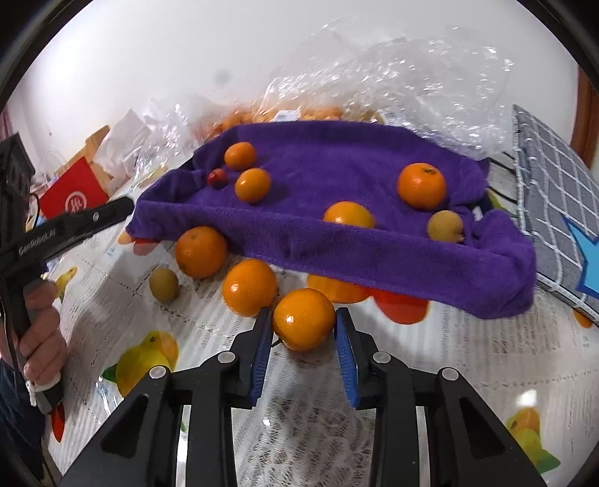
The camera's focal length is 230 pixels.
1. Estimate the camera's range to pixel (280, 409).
10.0 cm
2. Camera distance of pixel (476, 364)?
9.5 cm
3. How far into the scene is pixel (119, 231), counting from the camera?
23.2 cm
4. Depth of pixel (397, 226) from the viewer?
16.7 cm
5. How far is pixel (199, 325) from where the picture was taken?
13.9 cm
